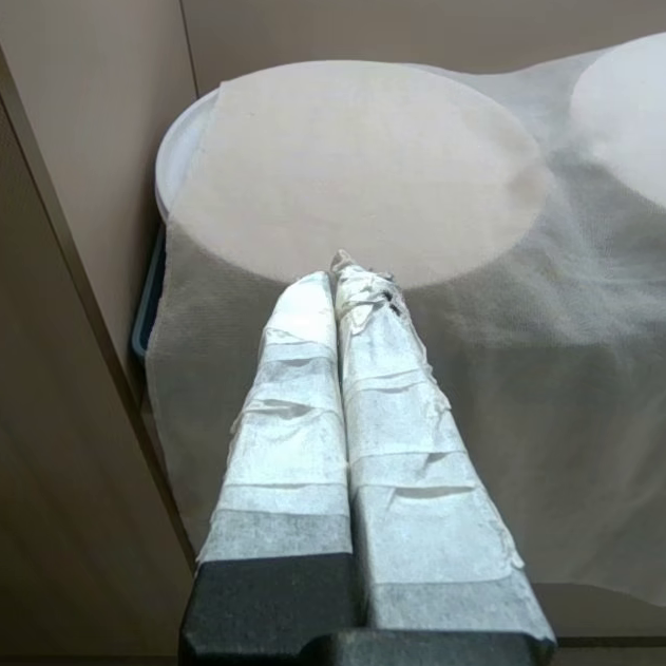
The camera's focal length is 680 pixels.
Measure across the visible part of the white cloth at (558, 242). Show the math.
Physical span ≈ 38.7 cm
Opposite edges: (544, 583), (566, 58)
Span in pixels = √((566 − 544)² + (583 − 58)²) = 525 px
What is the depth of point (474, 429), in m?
0.390
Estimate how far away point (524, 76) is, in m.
0.502
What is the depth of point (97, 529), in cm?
47.9
